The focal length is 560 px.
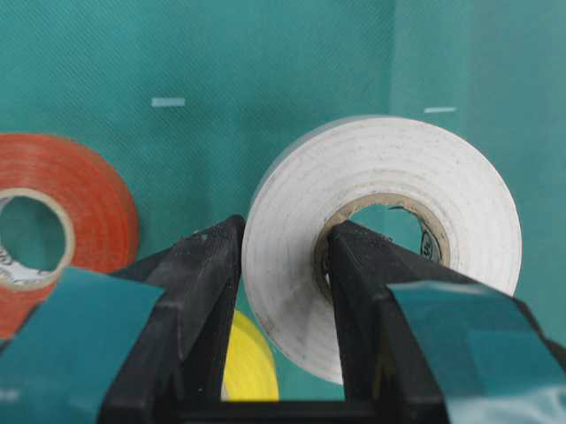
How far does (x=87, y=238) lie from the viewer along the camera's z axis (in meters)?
0.201

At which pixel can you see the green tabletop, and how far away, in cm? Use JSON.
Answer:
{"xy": [266, 53], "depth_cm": 21.3}

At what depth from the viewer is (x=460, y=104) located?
221 millimetres

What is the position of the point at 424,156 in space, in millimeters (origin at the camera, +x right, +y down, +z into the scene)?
(38, -13, 144)

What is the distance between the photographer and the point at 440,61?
8.57 inches

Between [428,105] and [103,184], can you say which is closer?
[103,184]

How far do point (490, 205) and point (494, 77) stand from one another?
0.095 meters

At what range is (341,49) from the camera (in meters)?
0.214

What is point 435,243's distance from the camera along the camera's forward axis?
15.2 cm

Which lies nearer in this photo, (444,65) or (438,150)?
(438,150)

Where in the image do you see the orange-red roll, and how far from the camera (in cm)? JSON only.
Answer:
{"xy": [61, 220], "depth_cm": 19.9}

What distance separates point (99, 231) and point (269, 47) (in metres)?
0.093

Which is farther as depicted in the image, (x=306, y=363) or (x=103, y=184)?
(x=103, y=184)

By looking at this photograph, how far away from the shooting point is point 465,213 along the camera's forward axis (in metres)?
0.147

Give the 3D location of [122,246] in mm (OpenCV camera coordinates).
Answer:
(-55, 14, 203)

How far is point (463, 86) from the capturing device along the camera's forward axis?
0.220 metres

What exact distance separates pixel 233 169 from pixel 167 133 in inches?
1.13

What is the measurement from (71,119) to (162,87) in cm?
3.7

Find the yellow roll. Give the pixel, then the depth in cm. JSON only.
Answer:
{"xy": [251, 367], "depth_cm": 21.1}

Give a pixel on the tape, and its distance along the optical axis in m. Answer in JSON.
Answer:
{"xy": [389, 157], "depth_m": 0.144}

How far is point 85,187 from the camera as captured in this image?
19.8 cm
